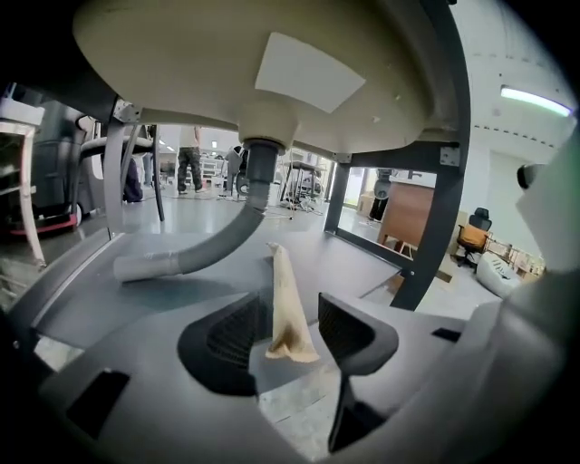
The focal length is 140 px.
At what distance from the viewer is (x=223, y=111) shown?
0.134m

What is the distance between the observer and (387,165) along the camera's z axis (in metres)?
0.302

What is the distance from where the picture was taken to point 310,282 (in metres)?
0.203

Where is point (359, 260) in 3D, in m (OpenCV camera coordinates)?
(0.162, 0.072, 0.298)

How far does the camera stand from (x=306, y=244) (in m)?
0.348

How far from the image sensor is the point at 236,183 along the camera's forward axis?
214.2cm

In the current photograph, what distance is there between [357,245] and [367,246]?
0.108 feet

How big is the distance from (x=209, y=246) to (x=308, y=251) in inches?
8.29

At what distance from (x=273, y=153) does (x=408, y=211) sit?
0.888m

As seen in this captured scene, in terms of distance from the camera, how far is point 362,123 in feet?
0.448

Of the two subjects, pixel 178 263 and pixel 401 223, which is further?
pixel 401 223

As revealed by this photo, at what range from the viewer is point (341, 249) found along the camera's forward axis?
13.67 inches

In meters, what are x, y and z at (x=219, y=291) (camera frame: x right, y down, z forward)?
(-0.086, 0.076, 0.149)

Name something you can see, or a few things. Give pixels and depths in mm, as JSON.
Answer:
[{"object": "shelf", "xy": [381, 259], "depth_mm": 314}, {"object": "drain hose", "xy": [207, 244], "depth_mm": 153}]

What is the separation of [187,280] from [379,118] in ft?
1.025

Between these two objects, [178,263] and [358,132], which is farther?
[358,132]

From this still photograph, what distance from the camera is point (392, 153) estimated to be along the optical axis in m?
0.283

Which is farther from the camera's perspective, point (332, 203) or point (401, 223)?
point (401, 223)
